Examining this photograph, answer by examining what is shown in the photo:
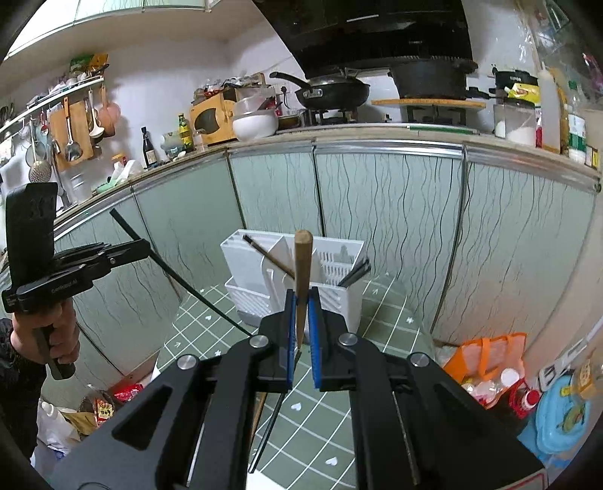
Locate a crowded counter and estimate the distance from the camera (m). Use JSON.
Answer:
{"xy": [376, 132], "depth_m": 0.539}

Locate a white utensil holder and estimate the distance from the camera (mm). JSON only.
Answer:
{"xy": [332, 287], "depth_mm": 297}

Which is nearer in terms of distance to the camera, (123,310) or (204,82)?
(123,310)

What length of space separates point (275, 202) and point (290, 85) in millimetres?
853

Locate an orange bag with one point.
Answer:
(490, 354)

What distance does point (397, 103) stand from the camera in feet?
2.033

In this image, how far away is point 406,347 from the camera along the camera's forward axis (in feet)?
1.154

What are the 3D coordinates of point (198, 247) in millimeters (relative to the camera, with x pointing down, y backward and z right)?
(27, -929, -428)

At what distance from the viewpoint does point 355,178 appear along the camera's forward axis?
643 mm

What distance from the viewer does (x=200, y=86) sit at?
1.112 meters

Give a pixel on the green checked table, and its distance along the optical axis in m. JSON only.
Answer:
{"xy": [330, 424], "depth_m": 0.258}

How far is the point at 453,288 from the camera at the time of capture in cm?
57.4

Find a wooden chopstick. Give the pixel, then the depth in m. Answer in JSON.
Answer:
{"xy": [301, 264], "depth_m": 0.097}

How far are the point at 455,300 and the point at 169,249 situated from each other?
1036mm

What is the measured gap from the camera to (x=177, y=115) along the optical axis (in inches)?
45.57

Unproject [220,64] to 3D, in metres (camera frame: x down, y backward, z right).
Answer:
(-1.288, -1.254, -0.573)

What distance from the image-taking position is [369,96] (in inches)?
37.95

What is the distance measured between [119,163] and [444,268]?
1.160m

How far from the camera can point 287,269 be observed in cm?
30.8

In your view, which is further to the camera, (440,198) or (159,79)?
(159,79)

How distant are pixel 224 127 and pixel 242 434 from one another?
130.7 centimetres

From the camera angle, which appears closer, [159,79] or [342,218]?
[342,218]
